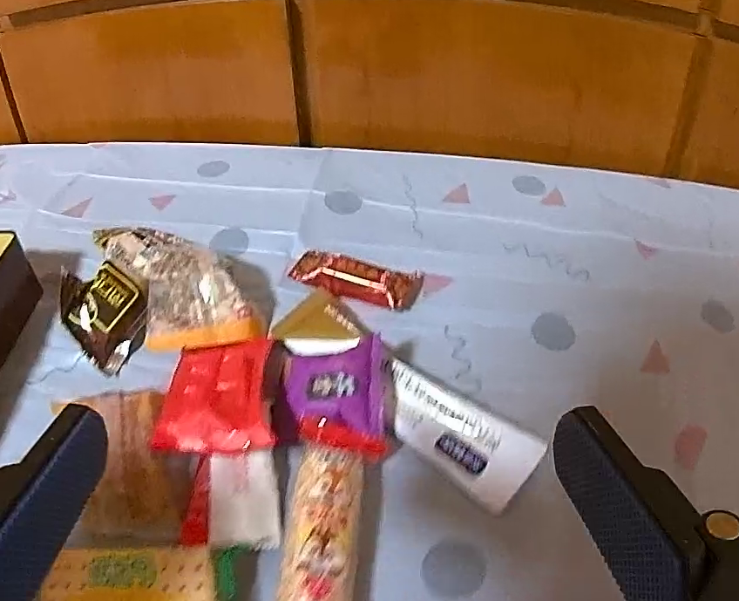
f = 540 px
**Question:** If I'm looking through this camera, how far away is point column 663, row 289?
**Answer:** 14.2 inches from the camera.

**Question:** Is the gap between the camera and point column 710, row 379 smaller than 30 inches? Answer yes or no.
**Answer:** yes

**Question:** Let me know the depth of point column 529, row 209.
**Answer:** Somewhere near 16.8 inches.

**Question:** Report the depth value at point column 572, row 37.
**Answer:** About 16.3 inches from the camera.

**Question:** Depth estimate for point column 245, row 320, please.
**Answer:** Point column 245, row 320 sits about 12.4 inches away.

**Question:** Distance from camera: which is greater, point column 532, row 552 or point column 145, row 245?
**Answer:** Point column 145, row 245 sits farther back.

